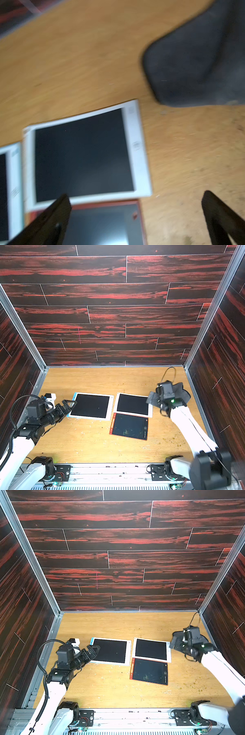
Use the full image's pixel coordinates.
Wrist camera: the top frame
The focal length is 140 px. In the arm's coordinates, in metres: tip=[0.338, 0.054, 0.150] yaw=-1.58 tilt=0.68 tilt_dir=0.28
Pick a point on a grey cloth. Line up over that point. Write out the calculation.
Grey cloth: at (220, 59)
Where the gripper would land: (149, 171)
Gap right in the image ≈ 0.111 m
Gap up in the image ≈ 0.156 m
Image right, in the arm's axes = (cos(yaw), sin(yaw)) = (cos(-1.58), sin(-1.58)) = (-0.009, -1.000)
Image up, in the arm's axes = (-sin(yaw), cos(yaw)) = (1.000, -0.009)
Move = gap right * image right + gap up * image up = 0.111 * (-0.009, -1.000) + 0.156 * (1.000, -0.009) = (0.155, -0.112) m
New position = tip + move = (0.338, 0.054) + (0.155, -0.112) = (0.493, -0.058) m
Length of the move = sqrt(0.155^2 + (-0.112)^2) = 0.191 m
Lined up before the move (within 0.02 m)? 0.191 >= 0.02, so no
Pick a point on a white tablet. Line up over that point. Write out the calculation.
White tablet: at (83, 154)
Where the gripper would land: (149, 171)
Gap right in the image ≈ -0.123 m
Gap up in the image ≈ 0.022 m
Image right, in the arm's axes = (cos(yaw), sin(yaw)) = (cos(-1.58), sin(-1.58)) = (-0.009, -1.000)
Image up, in the arm's axes = (-sin(yaw), cos(yaw)) = (1.000, -0.009)
Move = gap right * image right + gap up * image up = -0.123 * (-0.009, -1.000) + 0.022 * (1.000, -0.009) = (0.023, 0.123) m
New position = tip + move = (0.338, 0.054) + (0.023, 0.123) = (0.361, 0.177) m
Length of the move = sqrt(0.023^2 + 0.123^2) = 0.125 m
Lined up before the move (within 0.02 m)? 0.125 >= 0.02, so no
